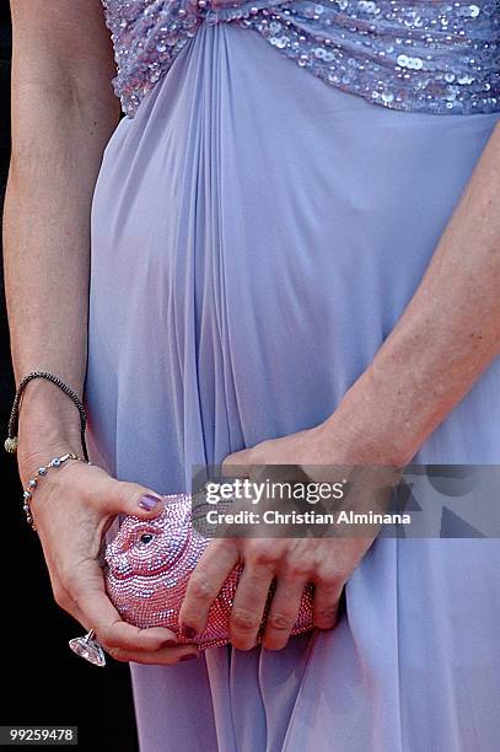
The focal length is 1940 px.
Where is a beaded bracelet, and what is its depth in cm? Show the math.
Position in the image: (42, 474)
Opposite edges: (22, 508), (68, 452)
Size in the image = √((68 - 22)² + (508 - 452)²) = 72 px
Physical size ≈ 4.9 cm
Depth = focal length · physical size / size in the image = 1940 · 4.9 / 72 = 132.0 cm
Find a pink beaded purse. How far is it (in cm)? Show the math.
Position in the image: (168, 573)
Opposite edges: (112, 541), (301, 632)
Size in the image = √((301 - 112)² + (632 - 541)²) = 210 px
Physical size ≈ 13.0 cm
Depth = focal length · physical size / size in the image = 1940 · 13.0 / 210 = 120.1 cm
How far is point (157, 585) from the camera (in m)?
1.20
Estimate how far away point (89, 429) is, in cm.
139.8
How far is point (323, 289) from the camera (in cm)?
119.8
